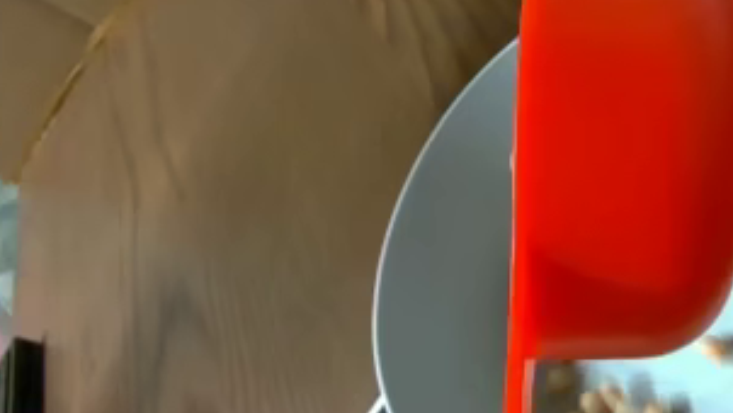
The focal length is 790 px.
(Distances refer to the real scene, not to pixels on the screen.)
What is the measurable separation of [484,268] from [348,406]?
14.4 cm

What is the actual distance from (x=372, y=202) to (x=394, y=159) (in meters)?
0.023

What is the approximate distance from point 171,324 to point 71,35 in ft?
1.711

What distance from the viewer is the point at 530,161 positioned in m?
0.093

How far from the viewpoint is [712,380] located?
158 mm

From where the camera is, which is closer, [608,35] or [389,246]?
[608,35]

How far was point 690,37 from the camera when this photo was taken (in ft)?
0.309

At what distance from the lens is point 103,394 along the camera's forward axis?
540 millimetres

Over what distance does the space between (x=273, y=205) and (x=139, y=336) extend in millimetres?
145

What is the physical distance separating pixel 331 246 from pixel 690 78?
0.306 m

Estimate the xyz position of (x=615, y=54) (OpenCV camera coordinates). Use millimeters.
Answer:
(31, -19, 94)

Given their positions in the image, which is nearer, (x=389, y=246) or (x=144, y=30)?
(x=389, y=246)

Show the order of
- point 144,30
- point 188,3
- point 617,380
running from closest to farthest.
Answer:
point 617,380 → point 188,3 → point 144,30

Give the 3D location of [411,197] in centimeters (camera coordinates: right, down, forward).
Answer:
(1.2, -0.2, 20.7)

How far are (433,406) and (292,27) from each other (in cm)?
38.9

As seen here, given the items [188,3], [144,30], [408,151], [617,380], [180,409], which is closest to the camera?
[617,380]

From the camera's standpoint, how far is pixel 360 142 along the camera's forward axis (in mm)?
409

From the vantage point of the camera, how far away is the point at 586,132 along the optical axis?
0.093m

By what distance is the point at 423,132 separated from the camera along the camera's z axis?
0.367 meters

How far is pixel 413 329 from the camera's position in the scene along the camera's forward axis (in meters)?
0.197

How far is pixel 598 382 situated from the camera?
179mm

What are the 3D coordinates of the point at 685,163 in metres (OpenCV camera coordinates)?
(0.039, -0.005, 0.091)
